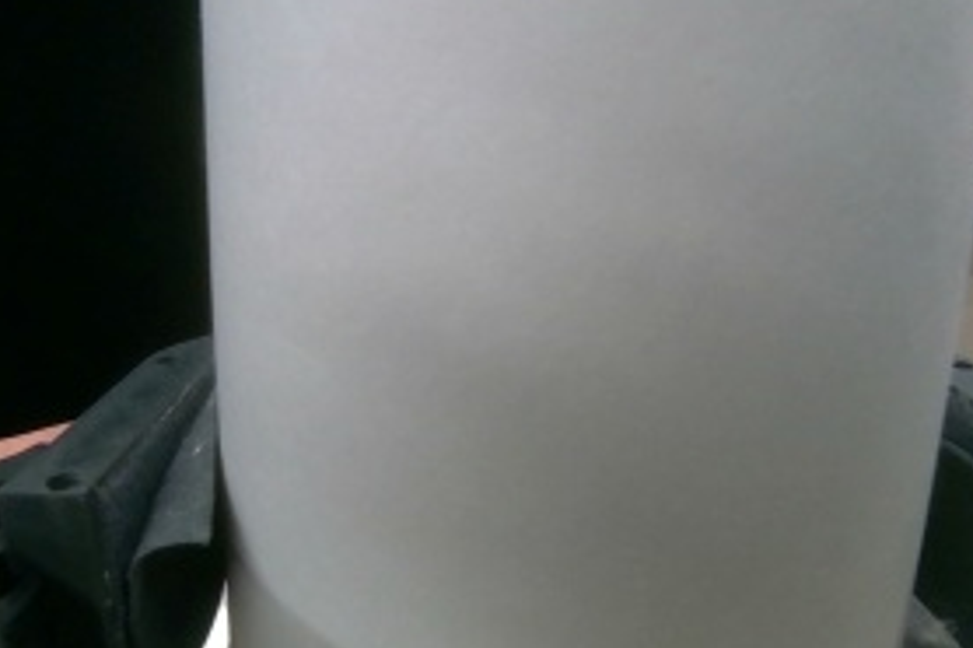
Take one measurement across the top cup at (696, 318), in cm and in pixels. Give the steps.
Actual size ≈ 6.3 cm
Endpoints: (215, 318), (957, 318)
Size in the image = 957 - 215 = 742 px
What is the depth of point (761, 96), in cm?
4.9
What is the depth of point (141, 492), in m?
0.070
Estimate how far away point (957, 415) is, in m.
0.078
